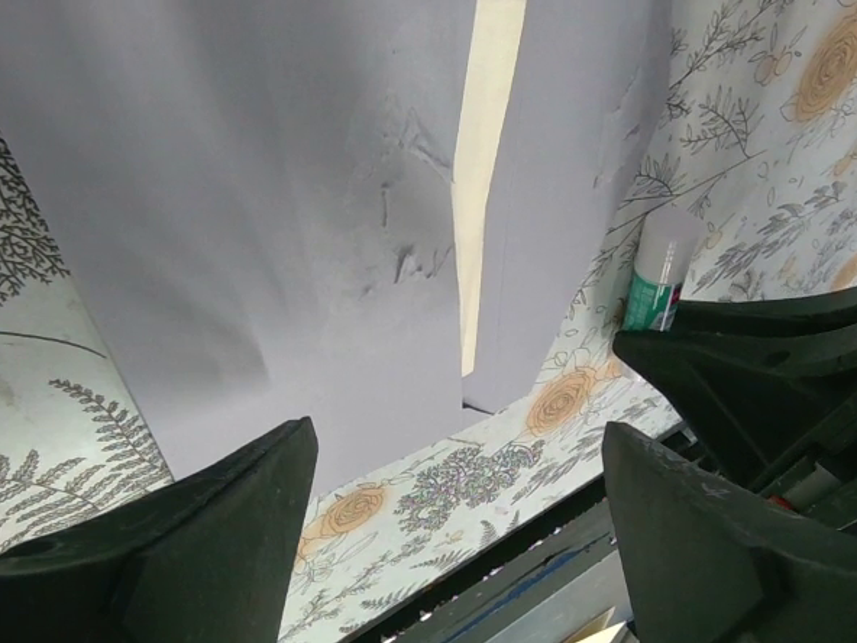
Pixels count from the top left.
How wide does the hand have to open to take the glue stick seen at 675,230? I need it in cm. 1.9 cm.
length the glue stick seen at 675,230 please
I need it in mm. 51 mm.
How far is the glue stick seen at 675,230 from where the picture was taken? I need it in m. 0.225 m.
